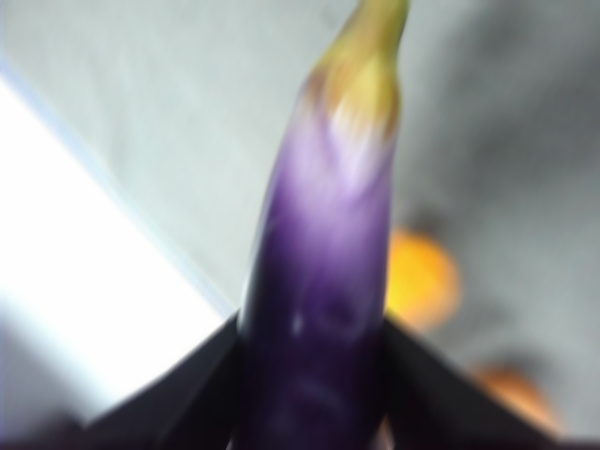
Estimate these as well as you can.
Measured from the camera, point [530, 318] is 25cm away.
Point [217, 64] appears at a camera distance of 22cm.
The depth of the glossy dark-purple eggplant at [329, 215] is 8cm.
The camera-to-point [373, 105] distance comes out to 9cm.
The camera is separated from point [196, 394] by 8cm.
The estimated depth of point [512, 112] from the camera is 22cm.
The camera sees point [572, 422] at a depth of 27cm.
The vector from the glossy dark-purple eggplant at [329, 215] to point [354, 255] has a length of 1cm.
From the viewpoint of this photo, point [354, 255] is 8cm away.
